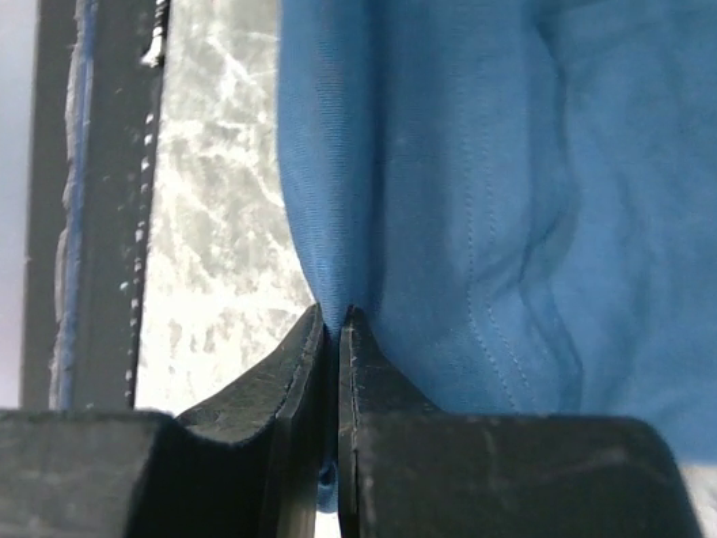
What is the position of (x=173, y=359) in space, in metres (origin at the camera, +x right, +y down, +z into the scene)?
(-0.098, 0.048, 0.282)

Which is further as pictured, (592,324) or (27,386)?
(27,386)

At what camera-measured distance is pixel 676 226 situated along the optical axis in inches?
6.03

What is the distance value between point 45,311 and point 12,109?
0.140 metres

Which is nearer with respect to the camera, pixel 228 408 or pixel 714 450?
pixel 228 408

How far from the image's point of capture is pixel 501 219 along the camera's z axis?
0.548 feet

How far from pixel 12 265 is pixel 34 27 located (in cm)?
15.8

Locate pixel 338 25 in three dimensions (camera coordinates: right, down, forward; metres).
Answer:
(-0.005, -0.066, 0.143)

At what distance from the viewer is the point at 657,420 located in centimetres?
15.9

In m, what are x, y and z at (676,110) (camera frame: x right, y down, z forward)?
(0.091, -0.045, 0.151)

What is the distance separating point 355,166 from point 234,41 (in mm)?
140

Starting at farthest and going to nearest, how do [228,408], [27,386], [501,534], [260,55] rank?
[27,386]
[260,55]
[228,408]
[501,534]

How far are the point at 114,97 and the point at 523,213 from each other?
244mm

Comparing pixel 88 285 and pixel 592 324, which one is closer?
pixel 592 324

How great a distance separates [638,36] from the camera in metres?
0.154

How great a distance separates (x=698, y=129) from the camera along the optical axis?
0.148 m

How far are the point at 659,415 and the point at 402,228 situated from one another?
0.311 feet

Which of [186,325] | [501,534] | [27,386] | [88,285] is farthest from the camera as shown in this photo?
[27,386]

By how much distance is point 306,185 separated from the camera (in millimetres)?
146

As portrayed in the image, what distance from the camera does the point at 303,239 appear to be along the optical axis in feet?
0.484

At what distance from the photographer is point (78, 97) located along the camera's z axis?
310 mm

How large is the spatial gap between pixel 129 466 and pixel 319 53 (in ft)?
0.426

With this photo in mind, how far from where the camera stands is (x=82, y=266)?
12.61 inches
